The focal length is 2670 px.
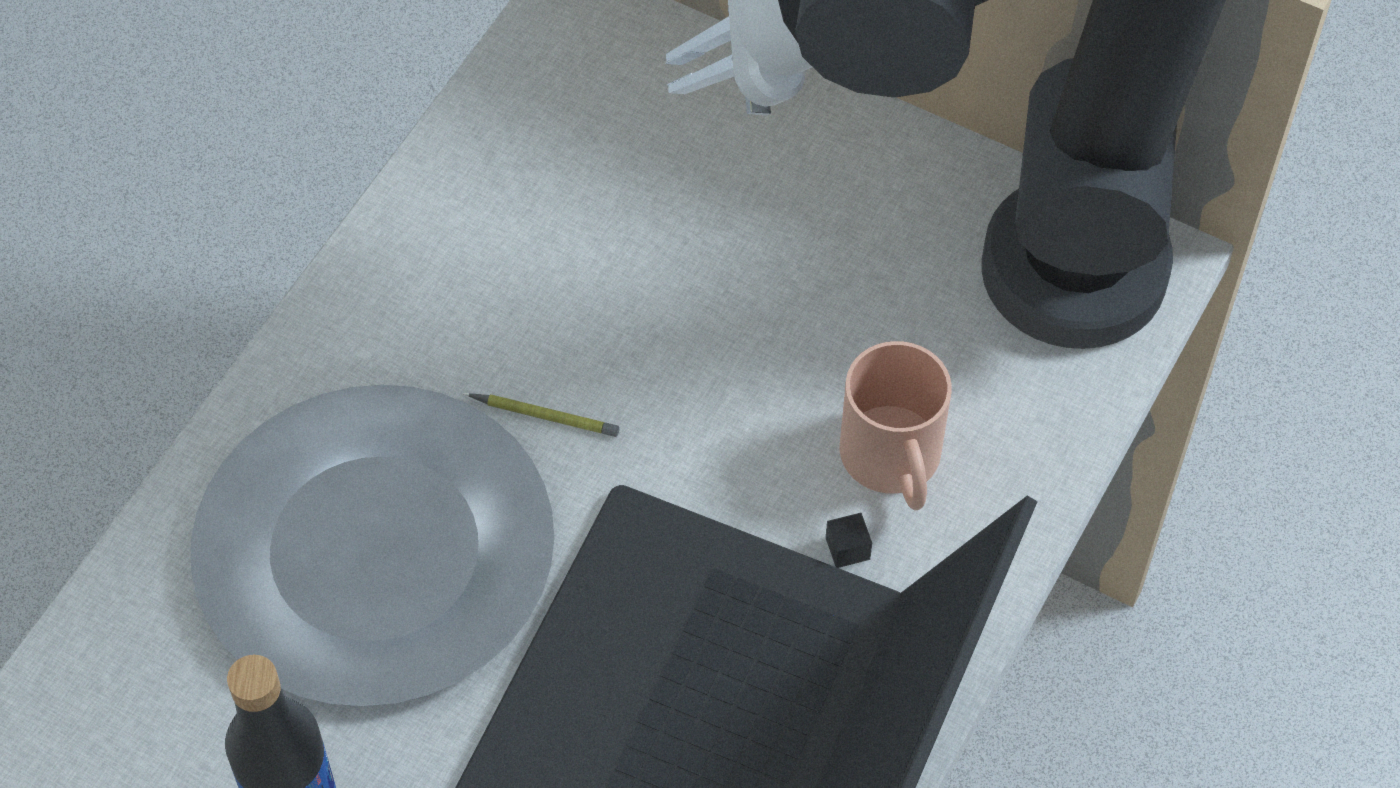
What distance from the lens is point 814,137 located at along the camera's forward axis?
2.106 metres

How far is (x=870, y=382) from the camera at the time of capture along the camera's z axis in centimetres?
193.7

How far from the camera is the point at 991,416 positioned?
1.975 metres

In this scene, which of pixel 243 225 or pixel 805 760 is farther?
pixel 243 225

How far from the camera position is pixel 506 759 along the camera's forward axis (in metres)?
1.818

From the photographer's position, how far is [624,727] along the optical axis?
1.831 metres

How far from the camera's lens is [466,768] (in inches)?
71.48

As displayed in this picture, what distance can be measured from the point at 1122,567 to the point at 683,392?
700 millimetres

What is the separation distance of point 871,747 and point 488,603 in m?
0.315

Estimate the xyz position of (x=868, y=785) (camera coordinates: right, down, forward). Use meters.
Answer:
(0.106, 0.246, 1.676)

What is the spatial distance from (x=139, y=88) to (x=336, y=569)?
1.147 m

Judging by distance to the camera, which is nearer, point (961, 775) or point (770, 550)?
point (770, 550)

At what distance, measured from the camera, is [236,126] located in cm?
286.9

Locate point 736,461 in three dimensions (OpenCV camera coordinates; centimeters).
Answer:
(2.7, 4.9, 195.4)

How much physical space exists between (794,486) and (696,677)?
175 millimetres

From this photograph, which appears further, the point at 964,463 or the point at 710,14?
the point at 710,14

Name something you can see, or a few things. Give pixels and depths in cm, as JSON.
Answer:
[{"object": "bottle", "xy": [272, 732], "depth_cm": 164.4}, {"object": "mug", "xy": [895, 401], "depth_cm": 196.8}]

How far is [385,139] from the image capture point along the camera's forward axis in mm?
2861
